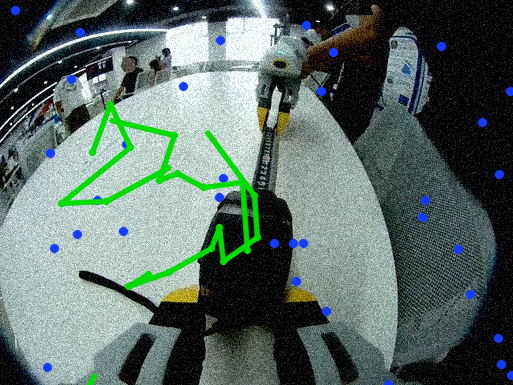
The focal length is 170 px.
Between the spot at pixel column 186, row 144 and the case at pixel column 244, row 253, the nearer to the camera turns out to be the case at pixel column 244, row 253.
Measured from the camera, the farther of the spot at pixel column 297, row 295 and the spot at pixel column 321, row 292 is the spot at pixel column 321, row 292.
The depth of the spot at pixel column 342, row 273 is 143mm.
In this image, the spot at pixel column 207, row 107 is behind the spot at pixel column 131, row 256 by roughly 289mm.
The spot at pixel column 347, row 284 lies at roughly 134mm from the camera.
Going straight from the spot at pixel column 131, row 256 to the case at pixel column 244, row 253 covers 150mm.
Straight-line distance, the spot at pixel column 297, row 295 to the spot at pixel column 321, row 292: 62mm.
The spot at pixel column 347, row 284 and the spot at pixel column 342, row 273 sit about 14mm from each other.
